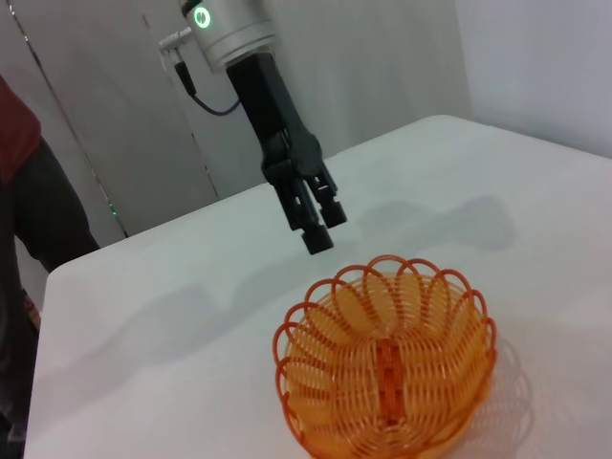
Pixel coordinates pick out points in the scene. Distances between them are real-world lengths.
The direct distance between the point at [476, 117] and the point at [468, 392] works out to 58.4cm.
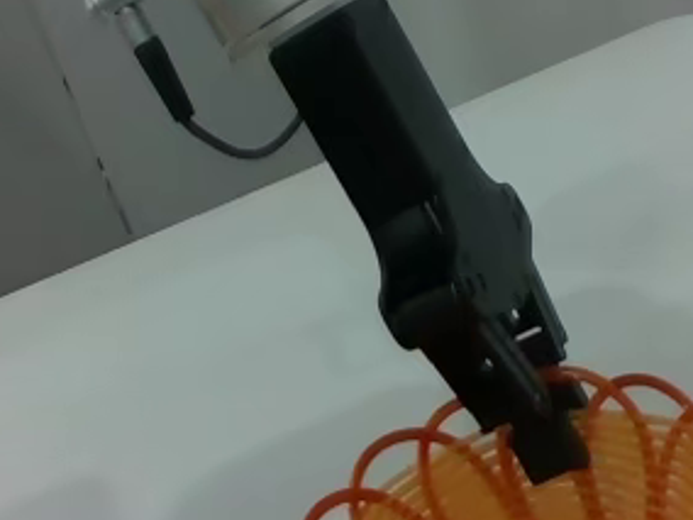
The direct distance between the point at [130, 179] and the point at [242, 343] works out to 148.7cm.
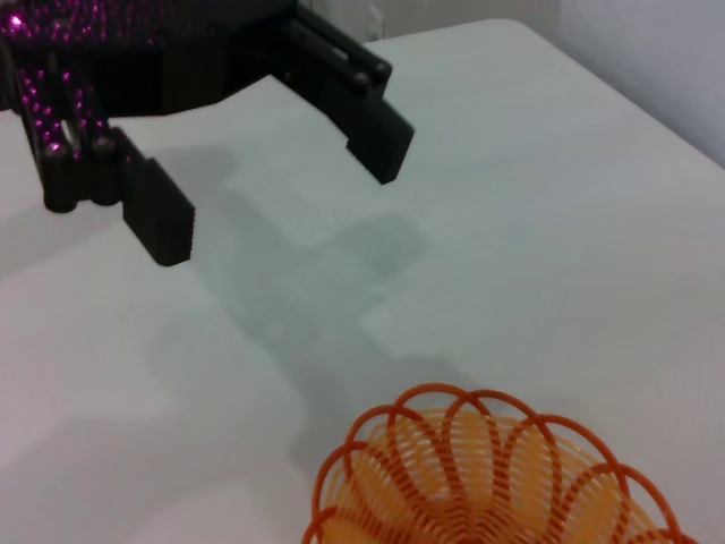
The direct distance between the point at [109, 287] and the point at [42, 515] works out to 15.4cm.
